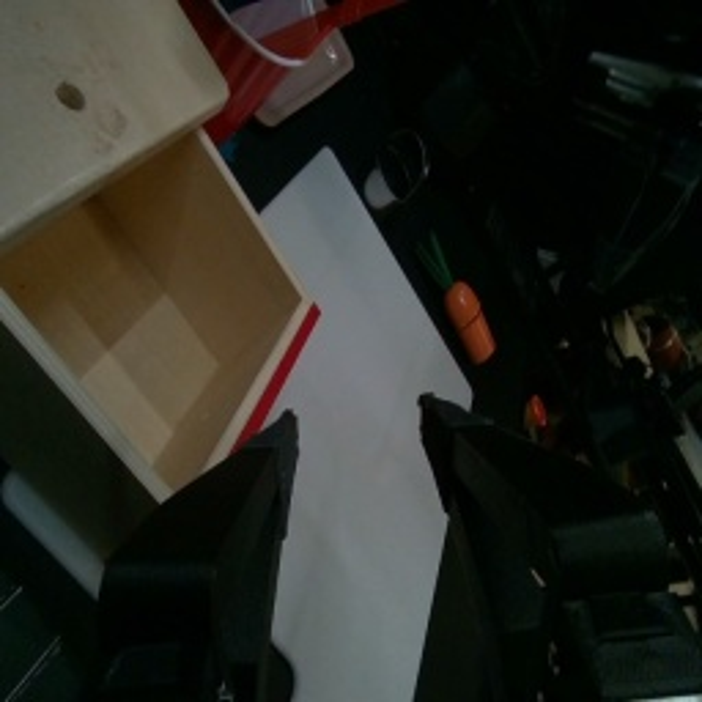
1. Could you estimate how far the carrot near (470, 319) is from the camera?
The carrot near (470, 319) sits about 60.0 centimetres away.
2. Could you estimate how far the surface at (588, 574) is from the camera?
The surface at (588, 574) sits about 7.1 centimetres away.
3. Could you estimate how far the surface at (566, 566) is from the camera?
The surface at (566, 566) sits about 7.1 centimetres away.
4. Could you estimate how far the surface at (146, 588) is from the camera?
The surface at (146, 588) sits about 6.9 centimetres away.
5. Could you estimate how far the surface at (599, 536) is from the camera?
The surface at (599, 536) sits about 7.2 centimetres away.
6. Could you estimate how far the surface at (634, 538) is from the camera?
The surface at (634, 538) sits about 7.2 centimetres away.
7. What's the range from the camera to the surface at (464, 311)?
About 59.8 centimetres from the camera.
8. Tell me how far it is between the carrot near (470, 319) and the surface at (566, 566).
I'd say 54.9 centimetres.
